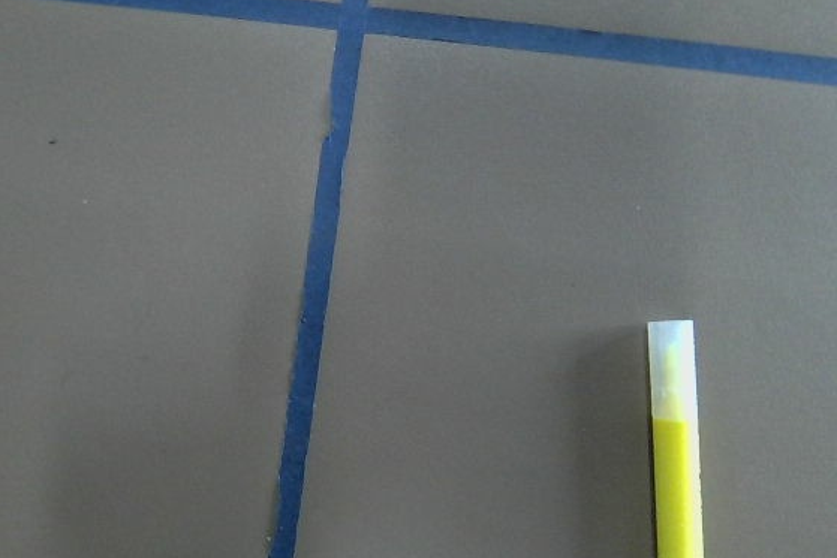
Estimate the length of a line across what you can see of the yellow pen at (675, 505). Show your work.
Actual size ≈ 1.7 cm
Edges: (653, 506), (701, 504)
Size in pixels = √((701 - 653)² + (506 - 504)²) = 48 px
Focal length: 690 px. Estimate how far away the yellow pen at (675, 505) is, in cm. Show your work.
Distance from the camera = focal length × actual size / size in pixels = 690 × 1.7 / 48 = 24.4 cm
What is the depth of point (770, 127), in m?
0.259
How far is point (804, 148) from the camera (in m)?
0.259
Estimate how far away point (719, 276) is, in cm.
26.0
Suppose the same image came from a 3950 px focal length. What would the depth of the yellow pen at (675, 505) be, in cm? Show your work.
Distance from the camera = focal length × actual size / size in pixels = 3950 × 1.7 / 48 = 139.9 cm
